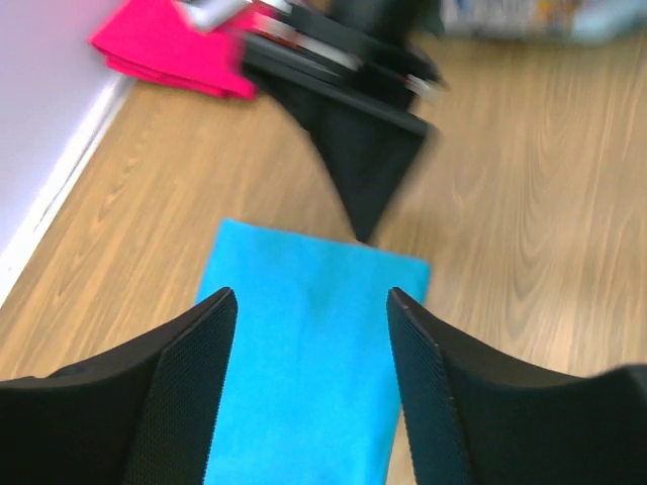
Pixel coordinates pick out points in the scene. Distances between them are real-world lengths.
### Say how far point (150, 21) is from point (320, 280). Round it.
41 centimetres.

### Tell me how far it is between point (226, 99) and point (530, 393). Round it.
49 centimetres.

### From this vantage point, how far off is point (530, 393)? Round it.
5 centimetres.

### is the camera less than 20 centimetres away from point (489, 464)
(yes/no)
Yes.

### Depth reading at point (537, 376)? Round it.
7 centimetres.

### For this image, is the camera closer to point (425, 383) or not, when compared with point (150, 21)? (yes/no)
Yes.

